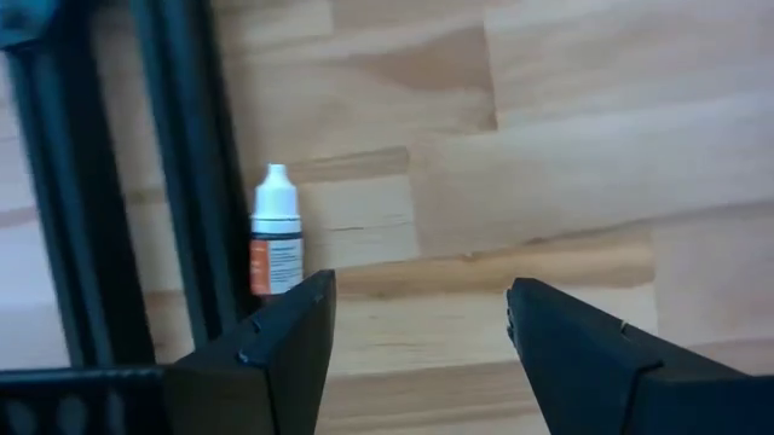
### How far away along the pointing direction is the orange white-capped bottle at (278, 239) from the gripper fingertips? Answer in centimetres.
Approx. 5.4 centimetres.

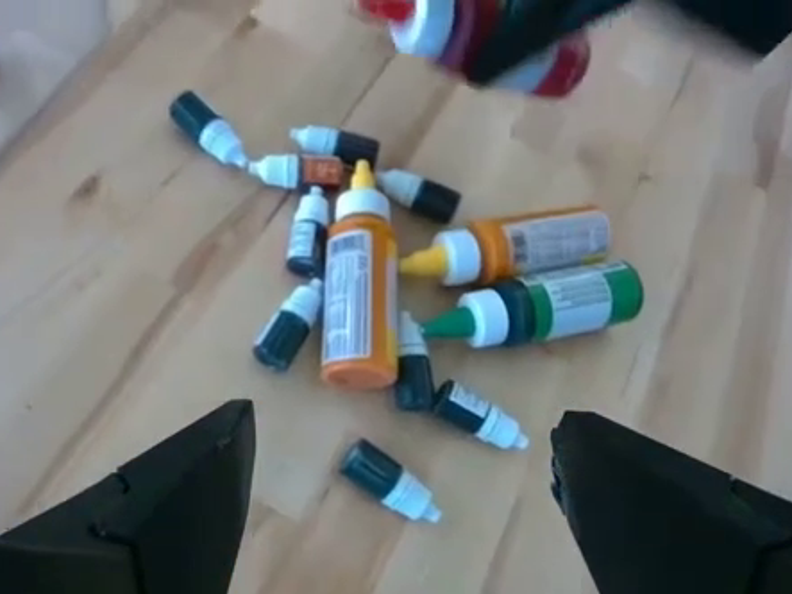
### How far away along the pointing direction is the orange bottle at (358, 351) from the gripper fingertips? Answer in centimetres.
Approx. 13.2 centimetres.

